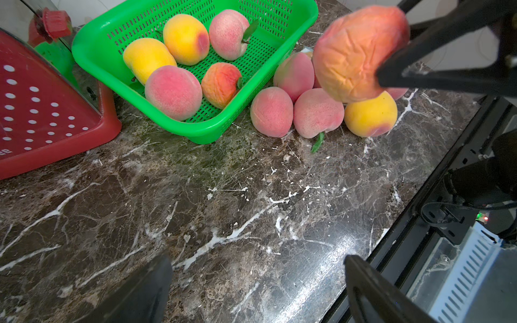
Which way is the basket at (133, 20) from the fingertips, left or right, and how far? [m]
0.210 to the left

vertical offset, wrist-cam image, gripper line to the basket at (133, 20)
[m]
0.147 up

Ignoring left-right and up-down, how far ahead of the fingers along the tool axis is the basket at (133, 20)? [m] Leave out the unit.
0.314

